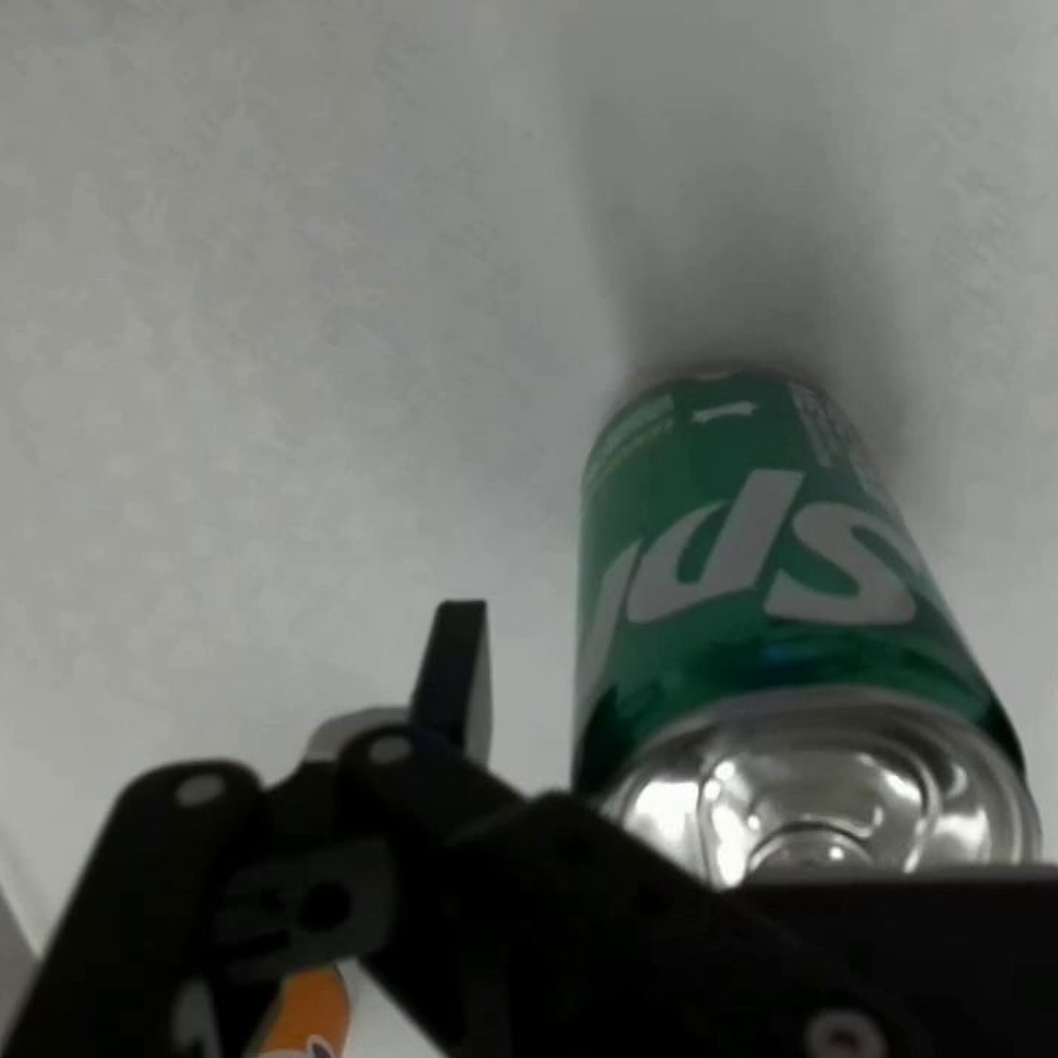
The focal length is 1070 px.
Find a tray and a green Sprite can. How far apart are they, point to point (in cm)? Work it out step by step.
Tray: pixel (159, 299), depth ≈ 20.5 cm
Green Sprite can: pixel (798, 744), depth ≈ 11.9 cm
Offset across the image ≈ 12.4 cm
Depth offset = 20.5 - 11.9 = 8.6 cm
Straight-line distance = √(offset across the image² + depth offset²) = √(12.4² + 8.6²) = 15.1 cm
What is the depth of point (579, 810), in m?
0.095
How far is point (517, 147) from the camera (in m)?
0.191
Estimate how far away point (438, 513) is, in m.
0.223
